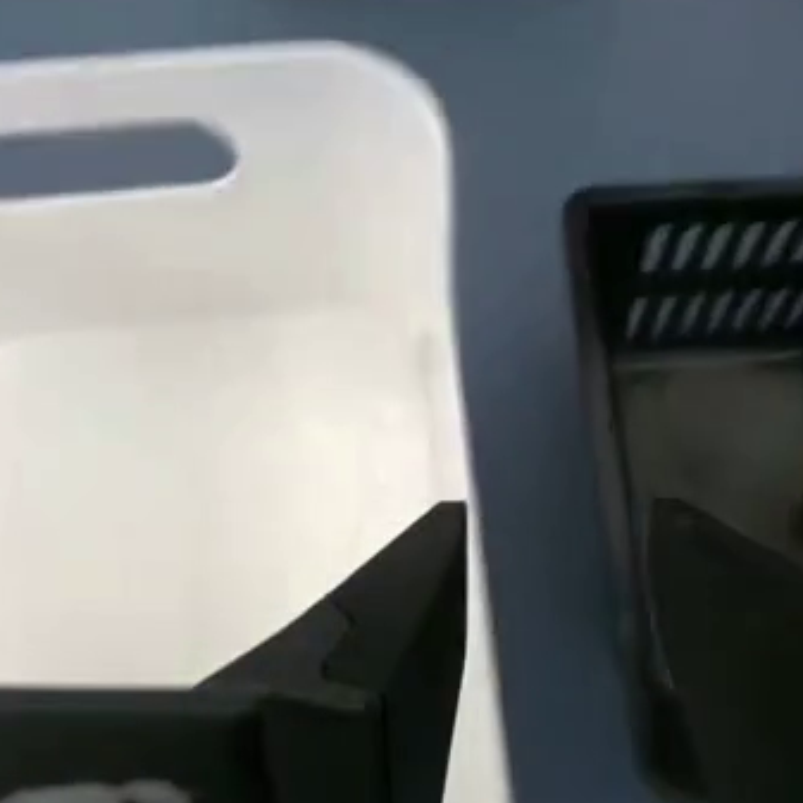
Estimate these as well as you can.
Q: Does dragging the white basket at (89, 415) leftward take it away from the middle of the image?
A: Yes.
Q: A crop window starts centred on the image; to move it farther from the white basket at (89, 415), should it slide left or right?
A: Right.
